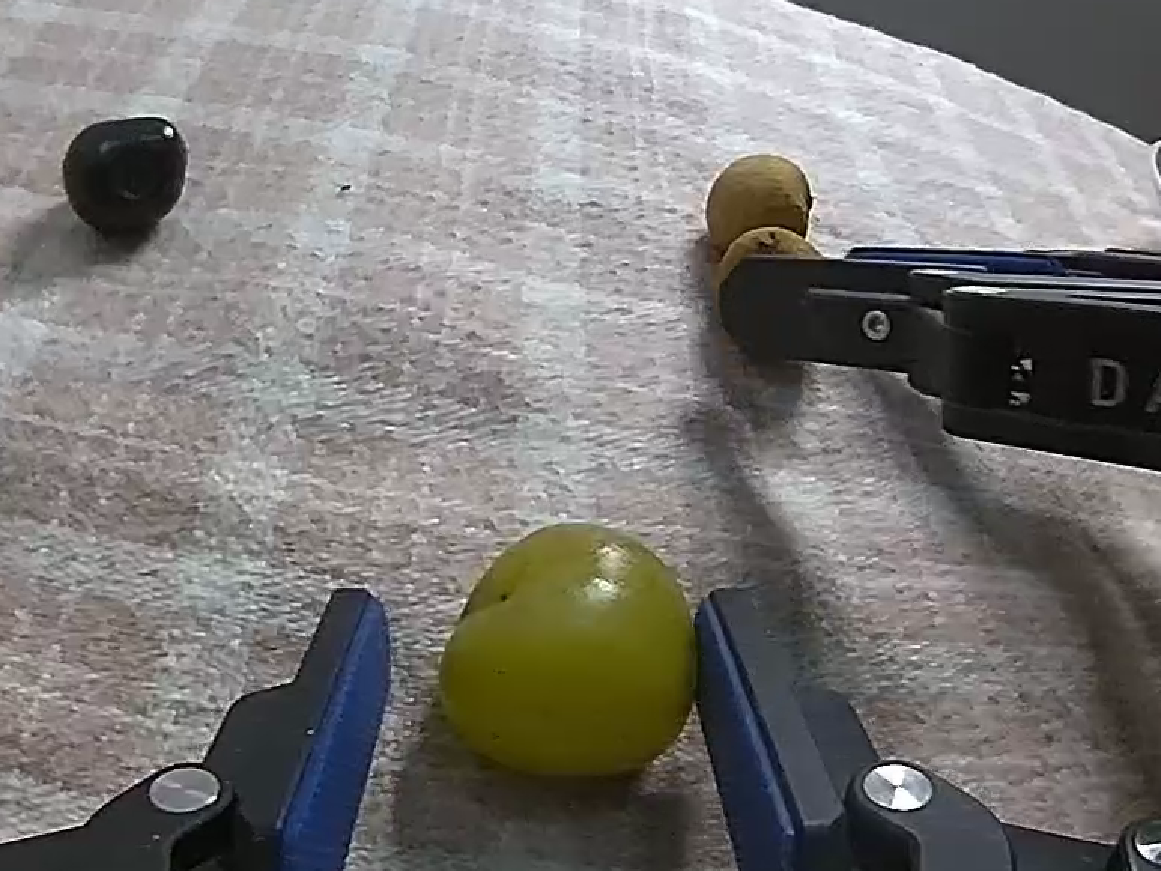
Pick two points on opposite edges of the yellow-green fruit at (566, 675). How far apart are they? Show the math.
Actual span ≈ 3.3 cm
Opposite edges: (562, 776), (574, 522)
Span in the image = √((574 - 562)² + (776 - 522)²) = 254 px
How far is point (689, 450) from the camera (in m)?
0.168
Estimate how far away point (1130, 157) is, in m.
0.355
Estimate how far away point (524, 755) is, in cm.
10.9
